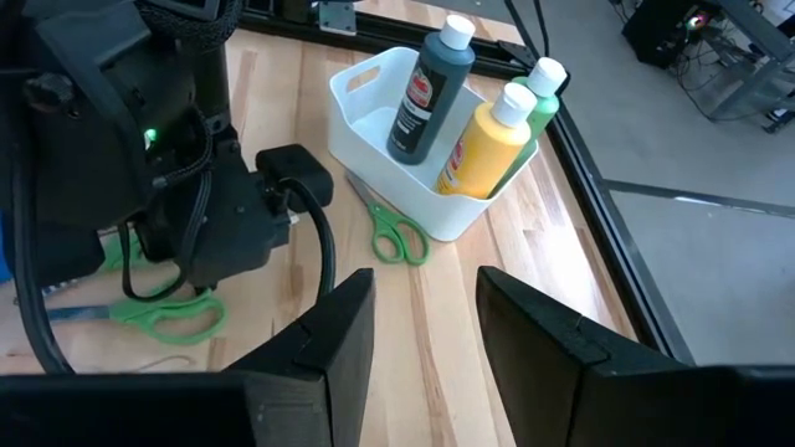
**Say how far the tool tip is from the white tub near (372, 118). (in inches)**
Roughly 15.9 in.

